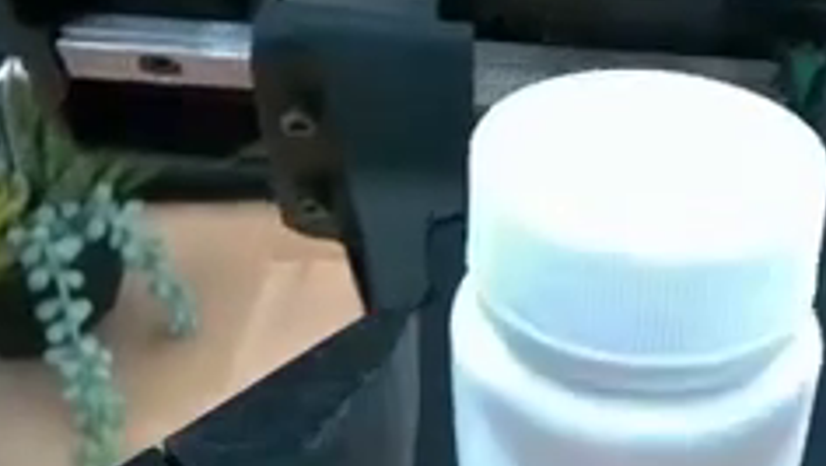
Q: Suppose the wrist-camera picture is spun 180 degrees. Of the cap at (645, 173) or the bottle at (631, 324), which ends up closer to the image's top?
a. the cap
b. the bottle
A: b
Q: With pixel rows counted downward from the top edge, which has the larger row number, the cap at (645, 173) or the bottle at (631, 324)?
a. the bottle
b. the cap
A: a
